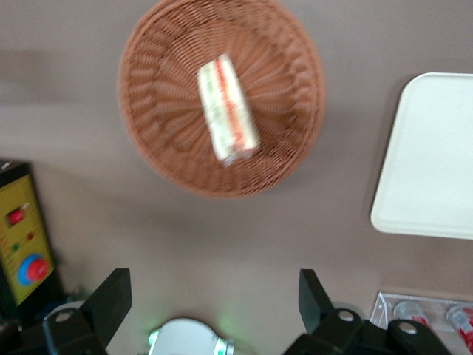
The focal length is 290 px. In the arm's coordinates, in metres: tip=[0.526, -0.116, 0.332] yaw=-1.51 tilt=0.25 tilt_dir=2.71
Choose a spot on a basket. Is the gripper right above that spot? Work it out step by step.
Basket: at (181, 35)
Going straight down, the gripper lands at: (248, 158)
Error right in the image ≈ -0.103 m
Error up in the image ≈ 0.153 m
Image right, in the arm's axes = (cos(yaw), sin(yaw)) = (cos(-1.51), sin(-1.51)) = (0.061, -0.998)
Image up, in the arm's axes = (-sin(yaw), cos(yaw)) = (0.998, 0.061)
Move = error right × image right + error up × image up = -0.103 × (0.061, -0.998) + 0.153 × (0.998, 0.061) = (0.146, 0.112) m
New position = tip + move = (0.526, -0.116) + (0.146, 0.112) = (0.672, -0.004) m
Distance to move = √(0.146² + 0.112²) = 0.184 m
Lined up (within 0.02 m)? 0.184 ≥ 0.02, so no
